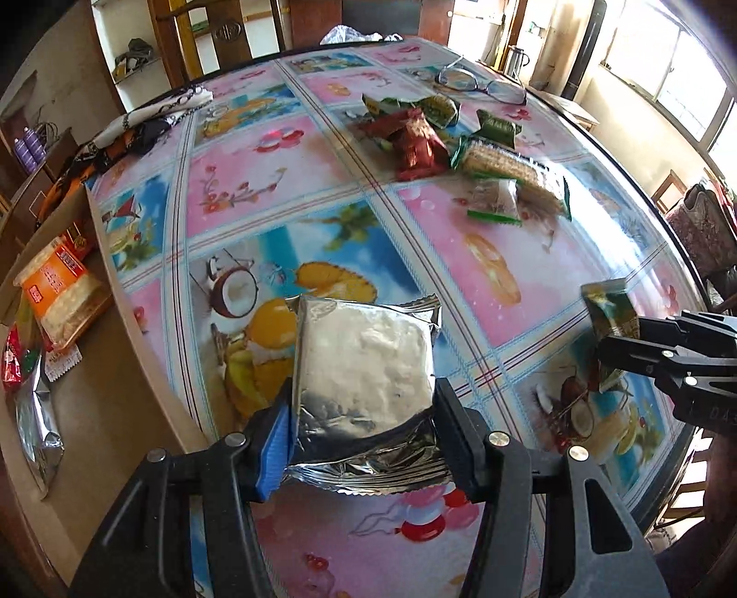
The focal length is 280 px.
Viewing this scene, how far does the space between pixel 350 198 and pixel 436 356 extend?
119 millimetres

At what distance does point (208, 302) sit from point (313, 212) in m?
0.088

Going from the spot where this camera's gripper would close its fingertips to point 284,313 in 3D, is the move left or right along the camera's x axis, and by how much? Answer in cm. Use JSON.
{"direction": "left", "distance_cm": 4.4}

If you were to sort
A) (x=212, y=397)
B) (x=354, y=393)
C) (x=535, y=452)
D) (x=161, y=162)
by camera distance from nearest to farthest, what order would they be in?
(x=535, y=452) → (x=354, y=393) → (x=212, y=397) → (x=161, y=162)

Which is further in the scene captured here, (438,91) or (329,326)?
(438,91)

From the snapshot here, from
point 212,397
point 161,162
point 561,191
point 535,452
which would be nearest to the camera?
point 535,452

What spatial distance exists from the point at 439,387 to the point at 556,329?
3.98 inches

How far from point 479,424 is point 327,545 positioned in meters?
0.094

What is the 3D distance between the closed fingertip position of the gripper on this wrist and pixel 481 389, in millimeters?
59

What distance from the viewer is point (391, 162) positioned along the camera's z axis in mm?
202

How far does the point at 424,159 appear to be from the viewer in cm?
18.7

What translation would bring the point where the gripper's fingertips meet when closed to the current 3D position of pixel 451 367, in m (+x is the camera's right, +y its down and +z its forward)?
(0.043, -0.005, 0.007)

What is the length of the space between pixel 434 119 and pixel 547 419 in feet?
0.856

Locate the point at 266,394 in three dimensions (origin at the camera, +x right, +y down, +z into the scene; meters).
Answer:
(-0.050, 0.042, 0.129)

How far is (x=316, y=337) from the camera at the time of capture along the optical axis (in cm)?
10.5

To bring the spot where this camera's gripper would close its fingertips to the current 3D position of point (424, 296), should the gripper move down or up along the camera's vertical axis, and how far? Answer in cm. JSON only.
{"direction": "up", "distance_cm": 4.2}

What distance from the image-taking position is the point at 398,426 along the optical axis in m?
0.098

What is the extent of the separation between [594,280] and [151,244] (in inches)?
13.47

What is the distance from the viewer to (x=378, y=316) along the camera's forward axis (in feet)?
0.368

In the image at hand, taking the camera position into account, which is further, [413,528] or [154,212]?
[154,212]

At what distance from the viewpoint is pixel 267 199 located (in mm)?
183

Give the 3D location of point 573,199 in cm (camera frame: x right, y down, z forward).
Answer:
(19.8, -10.6, 20.4)

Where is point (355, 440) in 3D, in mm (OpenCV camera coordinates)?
(-4, 47, 94)

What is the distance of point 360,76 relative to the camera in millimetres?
301

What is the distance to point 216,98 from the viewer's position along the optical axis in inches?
11.22

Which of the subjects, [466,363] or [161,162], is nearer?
[466,363]

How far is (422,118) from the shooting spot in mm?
191
